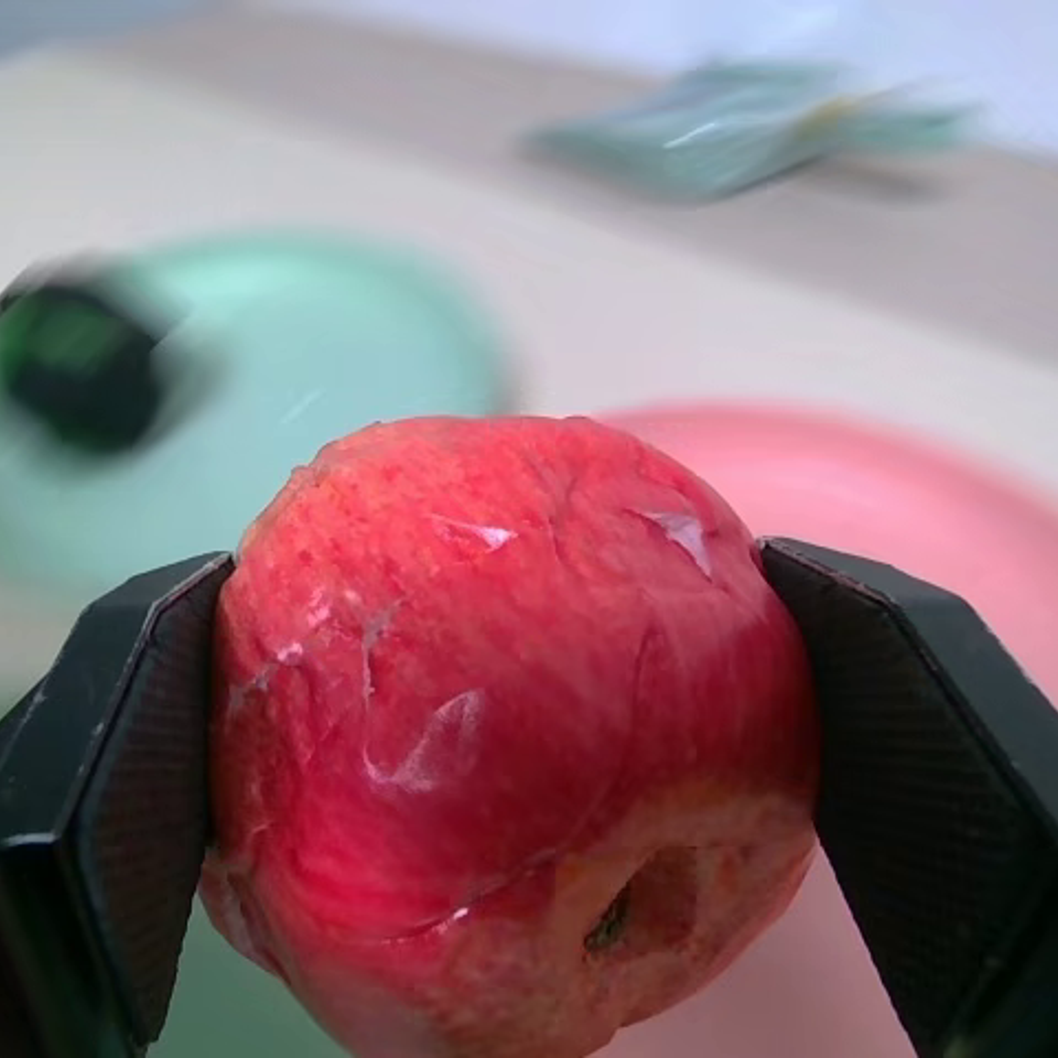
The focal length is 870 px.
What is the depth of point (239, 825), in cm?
7.9
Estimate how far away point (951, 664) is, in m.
0.066
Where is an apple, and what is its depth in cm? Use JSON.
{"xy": [514, 750], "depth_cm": 6.8}
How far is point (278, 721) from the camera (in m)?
0.077
